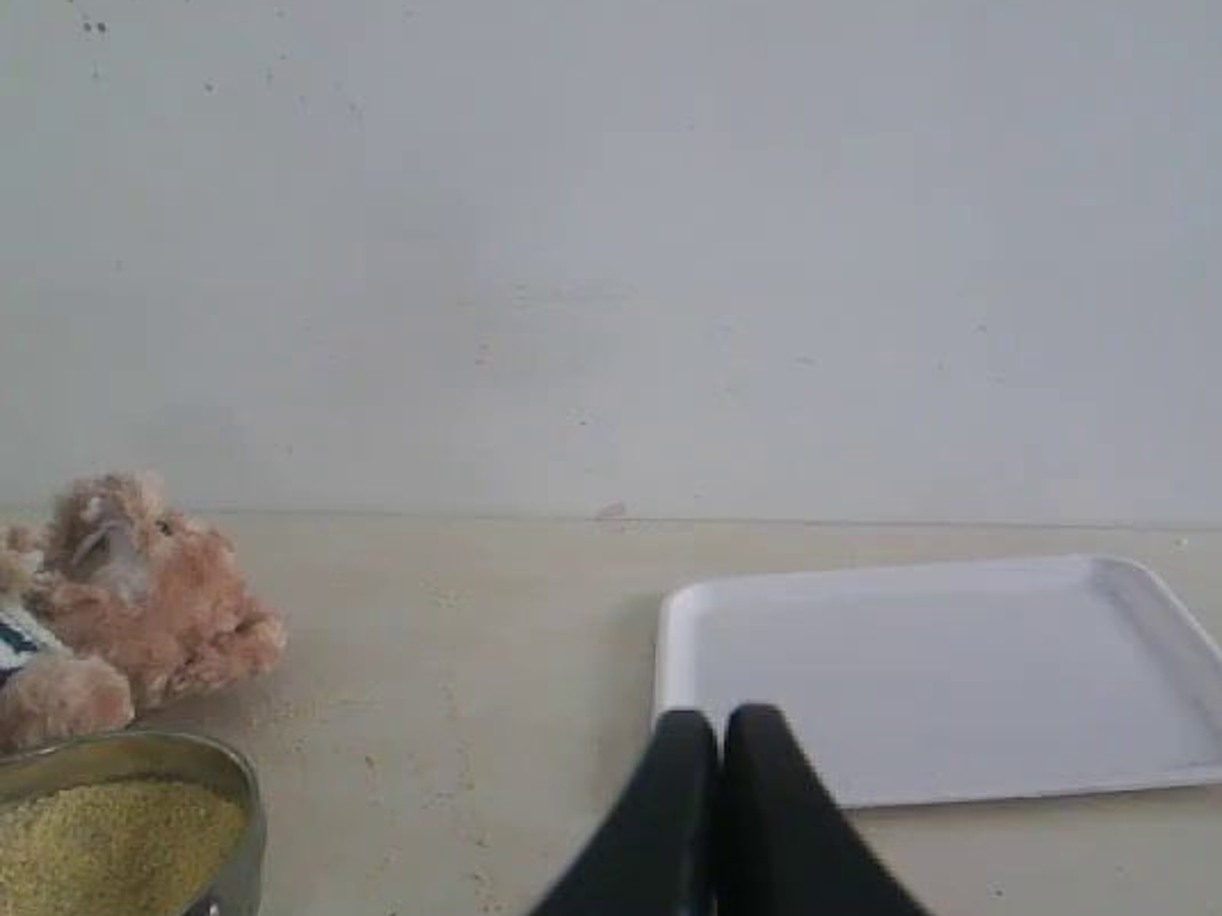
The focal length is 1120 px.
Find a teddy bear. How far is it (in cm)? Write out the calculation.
Position in the image: (129, 608)
Edges: (67, 489), (150, 709)
Span in pixels = sqrt((150 - 67)^2 + (709 - 489)^2) = 235 px
Physical span ≈ 11.1 cm
Distance from the camera = focal length * physical span / span in pixels = 1120 * 11.1 / 235 = 52.9 cm
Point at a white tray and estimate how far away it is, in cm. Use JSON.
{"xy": [976, 681], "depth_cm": 53.3}
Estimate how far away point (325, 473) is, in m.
0.764
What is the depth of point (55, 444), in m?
0.792
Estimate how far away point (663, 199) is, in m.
0.643
